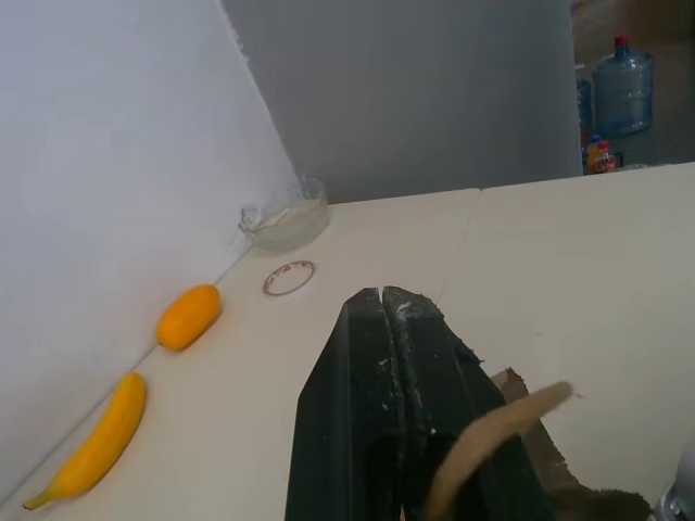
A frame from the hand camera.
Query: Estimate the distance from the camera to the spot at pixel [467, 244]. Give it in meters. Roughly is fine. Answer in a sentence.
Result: Its depth is about 0.57 metres.
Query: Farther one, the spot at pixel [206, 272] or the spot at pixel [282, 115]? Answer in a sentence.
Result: It would be the spot at pixel [282, 115].
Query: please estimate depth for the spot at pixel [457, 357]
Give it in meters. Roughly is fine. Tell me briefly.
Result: Estimated at 0.07 metres.
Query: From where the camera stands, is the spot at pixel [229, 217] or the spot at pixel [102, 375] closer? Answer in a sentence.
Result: Pretty sure it's the spot at pixel [102, 375].
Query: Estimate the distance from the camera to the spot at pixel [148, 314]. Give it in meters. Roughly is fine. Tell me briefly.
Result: Roughly 0.64 metres.
